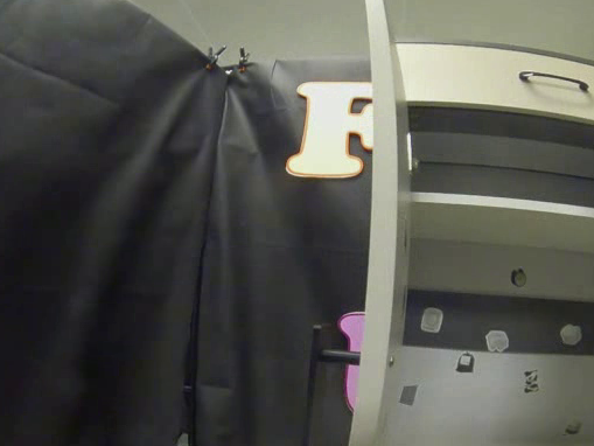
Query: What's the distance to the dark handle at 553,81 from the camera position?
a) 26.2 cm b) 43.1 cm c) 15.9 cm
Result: b
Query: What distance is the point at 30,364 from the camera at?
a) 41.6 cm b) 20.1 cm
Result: a
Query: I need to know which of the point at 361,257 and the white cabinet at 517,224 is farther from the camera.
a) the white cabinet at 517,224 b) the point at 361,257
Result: b
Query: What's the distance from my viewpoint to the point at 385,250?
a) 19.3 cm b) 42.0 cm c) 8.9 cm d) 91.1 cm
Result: a
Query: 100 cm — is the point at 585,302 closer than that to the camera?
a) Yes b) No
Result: a
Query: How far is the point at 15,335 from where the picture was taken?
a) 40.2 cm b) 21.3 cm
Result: a
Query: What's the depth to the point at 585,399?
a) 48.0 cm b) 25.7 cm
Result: a
